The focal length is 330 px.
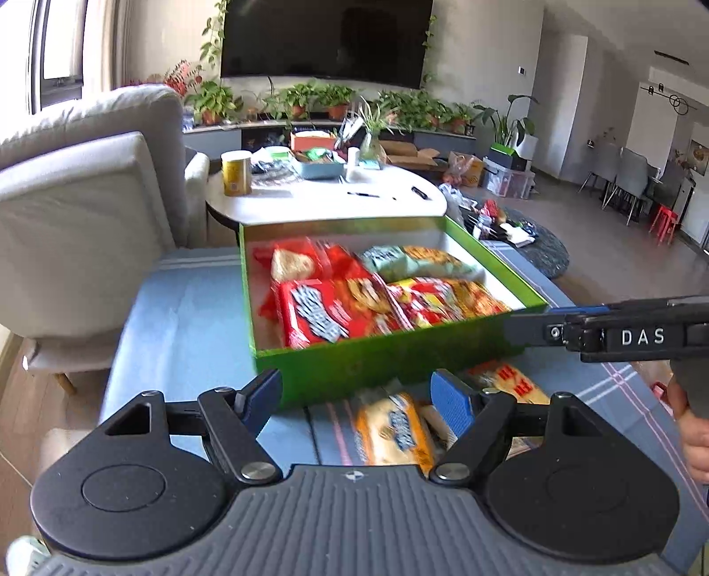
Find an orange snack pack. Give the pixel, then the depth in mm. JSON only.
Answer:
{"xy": [395, 430], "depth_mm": 211}

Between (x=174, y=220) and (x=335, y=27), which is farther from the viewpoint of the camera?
(x=335, y=27)

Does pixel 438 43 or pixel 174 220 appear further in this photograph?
pixel 438 43

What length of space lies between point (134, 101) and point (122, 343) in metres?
0.364

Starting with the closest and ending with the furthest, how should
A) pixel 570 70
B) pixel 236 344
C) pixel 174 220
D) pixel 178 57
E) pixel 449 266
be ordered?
pixel 236 344 → pixel 449 266 → pixel 174 220 → pixel 178 57 → pixel 570 70

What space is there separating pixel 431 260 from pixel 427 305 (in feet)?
0.267

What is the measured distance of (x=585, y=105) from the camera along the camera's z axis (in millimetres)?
2926

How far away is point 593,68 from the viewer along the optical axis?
260.4cm

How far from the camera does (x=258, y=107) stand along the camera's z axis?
6.809ft

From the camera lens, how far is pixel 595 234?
7.950 ft

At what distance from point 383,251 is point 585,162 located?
15.658 ft

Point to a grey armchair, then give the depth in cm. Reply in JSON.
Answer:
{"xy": [80, 200], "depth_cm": 31.5}

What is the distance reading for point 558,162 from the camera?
3442mm

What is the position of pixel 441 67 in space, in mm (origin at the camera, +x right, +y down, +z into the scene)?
(753, -1997, 2309)

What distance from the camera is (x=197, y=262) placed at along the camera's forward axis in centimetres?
41.0

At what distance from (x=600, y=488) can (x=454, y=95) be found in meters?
3.208

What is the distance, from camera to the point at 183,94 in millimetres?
1733

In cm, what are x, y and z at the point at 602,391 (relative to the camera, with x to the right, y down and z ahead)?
(27.9, 10.6, 28.6)

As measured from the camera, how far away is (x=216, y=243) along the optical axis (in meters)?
0.844

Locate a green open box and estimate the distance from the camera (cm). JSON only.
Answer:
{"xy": [355, 368], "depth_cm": 24.6}
